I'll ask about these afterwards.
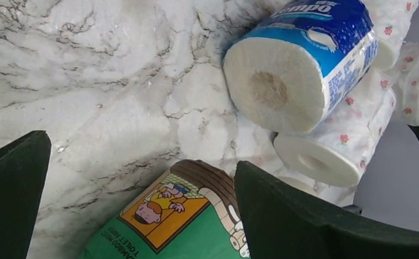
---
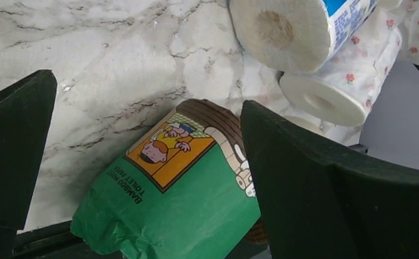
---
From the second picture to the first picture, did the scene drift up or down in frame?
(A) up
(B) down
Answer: B
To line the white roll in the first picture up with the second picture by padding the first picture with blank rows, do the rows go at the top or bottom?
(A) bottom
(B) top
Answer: A
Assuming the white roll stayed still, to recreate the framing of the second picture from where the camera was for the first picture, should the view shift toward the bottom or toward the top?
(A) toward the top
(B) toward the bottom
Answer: B
